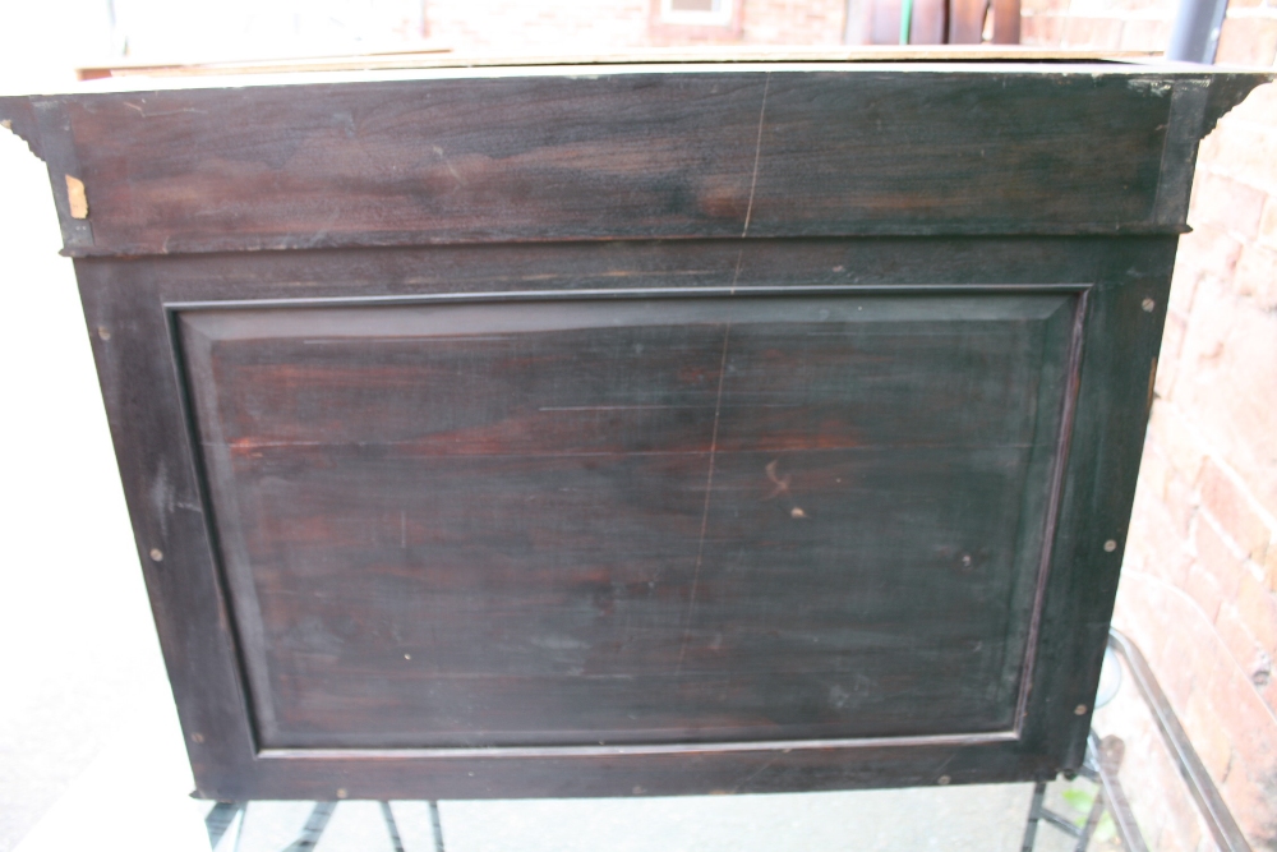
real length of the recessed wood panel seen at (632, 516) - 78.0 cm
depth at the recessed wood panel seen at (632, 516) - 111.6 cm
